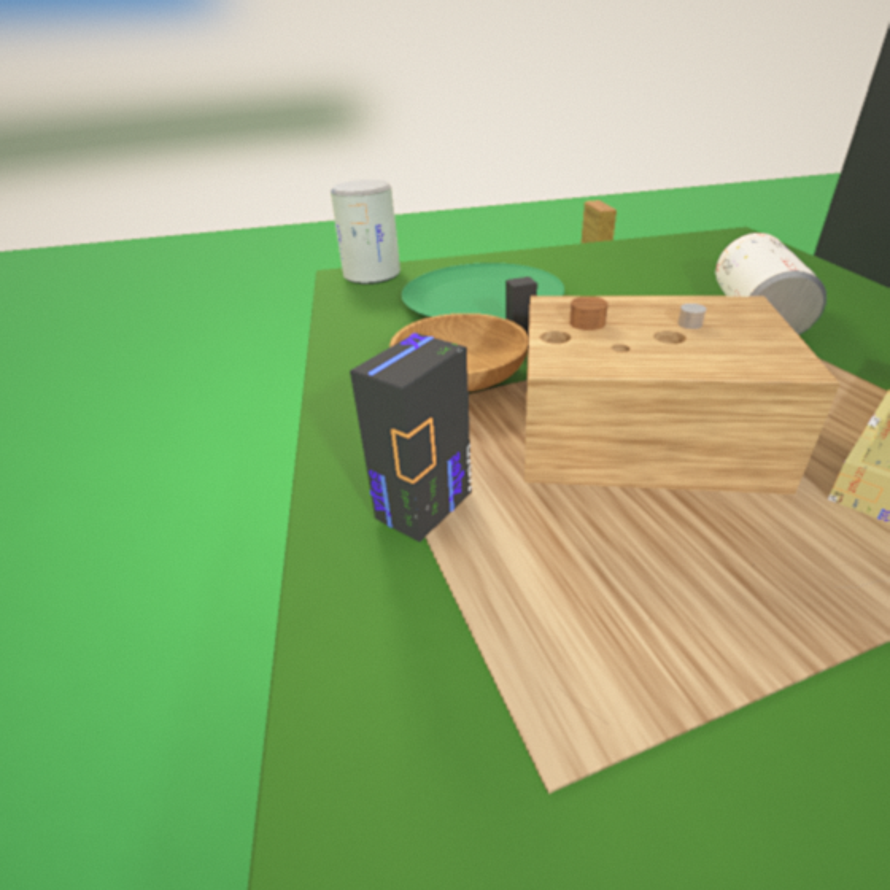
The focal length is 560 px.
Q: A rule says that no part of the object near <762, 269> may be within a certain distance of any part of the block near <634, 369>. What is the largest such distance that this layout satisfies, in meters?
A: 0.09 metres
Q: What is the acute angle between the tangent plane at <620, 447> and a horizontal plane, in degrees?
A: 90°
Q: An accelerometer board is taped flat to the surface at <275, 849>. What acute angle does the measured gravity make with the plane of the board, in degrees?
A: 90°
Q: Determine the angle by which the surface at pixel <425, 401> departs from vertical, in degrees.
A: 0°
